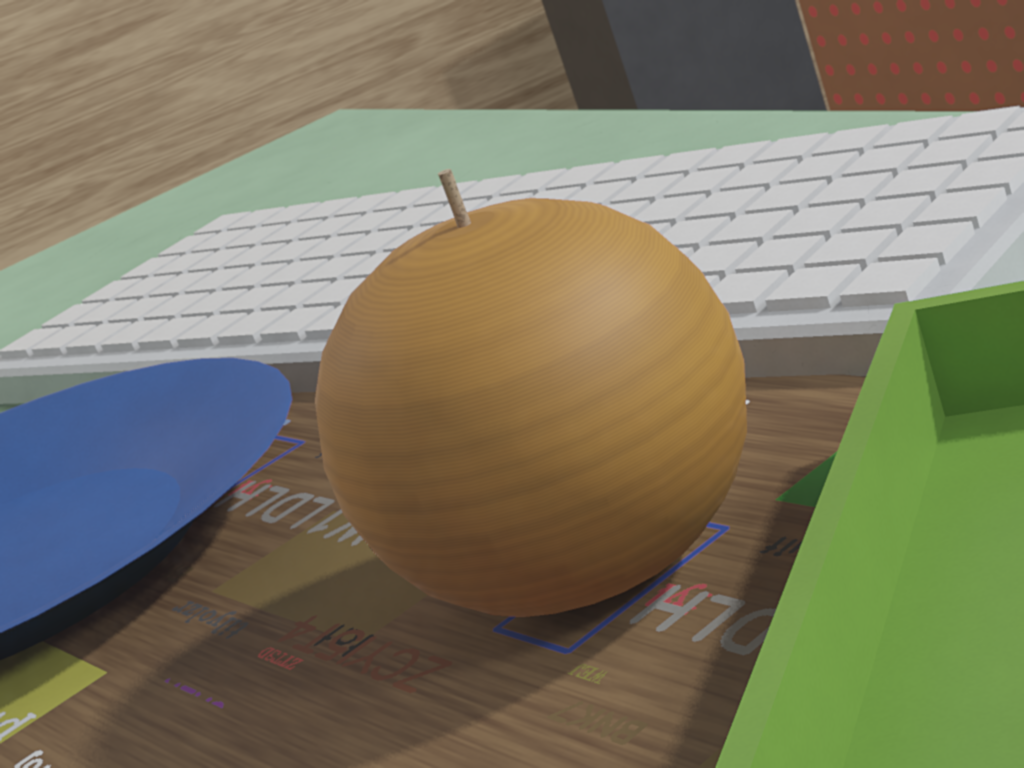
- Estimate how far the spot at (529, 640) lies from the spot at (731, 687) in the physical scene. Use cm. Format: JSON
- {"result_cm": 4.9}
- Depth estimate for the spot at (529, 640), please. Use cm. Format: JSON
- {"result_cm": 32.0}
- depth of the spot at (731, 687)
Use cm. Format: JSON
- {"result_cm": 28.4}
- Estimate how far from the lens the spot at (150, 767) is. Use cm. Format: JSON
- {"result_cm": 32.5}
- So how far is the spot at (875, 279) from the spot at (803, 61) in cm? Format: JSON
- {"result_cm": 260.3}
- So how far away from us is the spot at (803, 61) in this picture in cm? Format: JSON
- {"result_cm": 290.4}
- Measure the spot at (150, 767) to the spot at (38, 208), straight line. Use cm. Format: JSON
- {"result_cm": 281.3}
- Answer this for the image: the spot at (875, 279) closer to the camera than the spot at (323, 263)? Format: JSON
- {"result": true}
